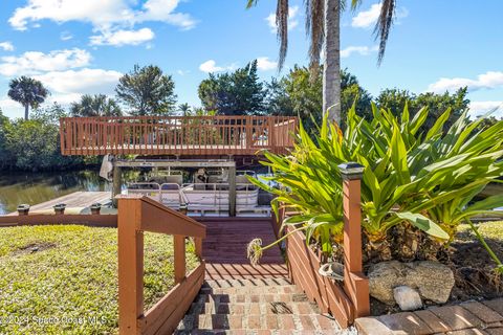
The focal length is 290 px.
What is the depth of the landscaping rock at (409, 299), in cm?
177.2
